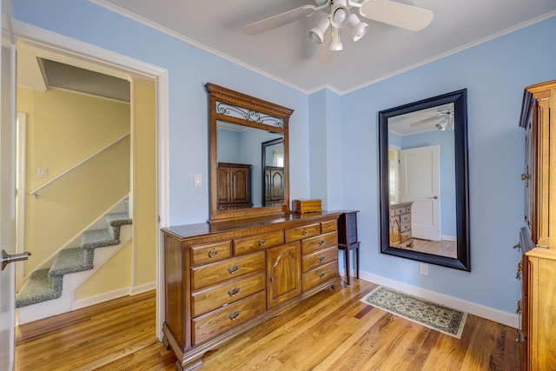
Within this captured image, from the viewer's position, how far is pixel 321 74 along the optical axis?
2578 mm

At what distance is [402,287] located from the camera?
8.23ft

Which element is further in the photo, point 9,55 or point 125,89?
point 125,89

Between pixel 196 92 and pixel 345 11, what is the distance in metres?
1.31

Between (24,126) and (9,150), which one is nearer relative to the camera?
(9,150)

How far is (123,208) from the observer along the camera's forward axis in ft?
10.6

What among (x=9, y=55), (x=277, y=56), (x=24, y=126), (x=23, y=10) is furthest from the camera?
(x=24, y=126)

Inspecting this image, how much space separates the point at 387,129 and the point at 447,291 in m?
1.77

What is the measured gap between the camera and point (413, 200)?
2.50 m

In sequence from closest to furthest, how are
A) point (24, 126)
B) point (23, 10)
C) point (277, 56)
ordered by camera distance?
point (23, 10) < point (277, 56) < point (24, 126)

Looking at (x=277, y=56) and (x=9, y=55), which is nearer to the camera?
(x=9, y=55)

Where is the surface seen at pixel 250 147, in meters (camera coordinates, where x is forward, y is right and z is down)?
(2.39, -0.29, -0.40)

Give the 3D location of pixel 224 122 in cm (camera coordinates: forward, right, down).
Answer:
(217, -51, -60)

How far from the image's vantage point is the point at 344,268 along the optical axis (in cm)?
298

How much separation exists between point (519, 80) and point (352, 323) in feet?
8.01

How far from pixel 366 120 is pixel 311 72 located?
35.2 inches

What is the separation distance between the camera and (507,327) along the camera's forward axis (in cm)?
188

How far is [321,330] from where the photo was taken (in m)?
1.88

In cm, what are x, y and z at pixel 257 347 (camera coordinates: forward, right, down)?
(169, -15, 120)

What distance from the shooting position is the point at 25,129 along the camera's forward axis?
2680 millimetres

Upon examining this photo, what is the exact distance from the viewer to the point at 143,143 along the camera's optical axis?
8.59 ft

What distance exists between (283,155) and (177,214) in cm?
135

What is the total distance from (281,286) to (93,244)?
1.97 metres
